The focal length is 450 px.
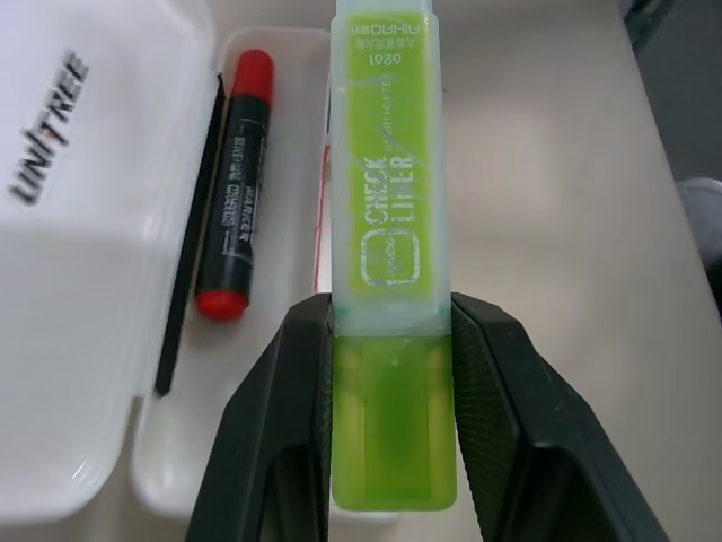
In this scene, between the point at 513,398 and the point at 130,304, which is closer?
the point at 513,398

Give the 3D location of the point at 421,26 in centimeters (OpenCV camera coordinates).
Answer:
(1.3, -5.2, 9.4)

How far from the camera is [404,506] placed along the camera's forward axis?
0.282 ft

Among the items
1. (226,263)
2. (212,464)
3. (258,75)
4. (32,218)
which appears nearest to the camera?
(212,464)

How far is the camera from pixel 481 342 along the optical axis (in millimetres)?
71

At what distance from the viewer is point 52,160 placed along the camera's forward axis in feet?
0.42

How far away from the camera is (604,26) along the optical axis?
0.25 metres

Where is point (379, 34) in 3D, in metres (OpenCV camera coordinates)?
(0.004, -0.050, 0.094)

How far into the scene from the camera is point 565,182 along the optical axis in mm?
207

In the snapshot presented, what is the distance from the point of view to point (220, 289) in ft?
0.51

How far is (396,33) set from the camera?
0.307ft

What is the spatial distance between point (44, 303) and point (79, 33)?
0.09 metres

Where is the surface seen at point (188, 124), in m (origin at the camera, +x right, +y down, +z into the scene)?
(-0.071, -0.061, 0.182)

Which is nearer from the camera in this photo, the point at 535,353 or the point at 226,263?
the point at 535,353

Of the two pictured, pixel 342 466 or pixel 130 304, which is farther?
pixel 130 304

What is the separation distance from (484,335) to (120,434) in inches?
4.59

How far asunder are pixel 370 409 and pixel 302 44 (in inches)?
7.89

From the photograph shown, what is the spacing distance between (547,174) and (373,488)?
173 millimetres

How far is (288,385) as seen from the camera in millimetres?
64

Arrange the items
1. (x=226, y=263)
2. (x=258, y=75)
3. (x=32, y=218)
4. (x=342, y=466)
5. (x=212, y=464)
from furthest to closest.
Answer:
(x=258, y=75)
(x=226, y=263)
(x=32, y=218)
(x=342, y=466)
(x=212, y=464)

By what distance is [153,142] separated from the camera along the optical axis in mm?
165

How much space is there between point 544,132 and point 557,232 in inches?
2.19
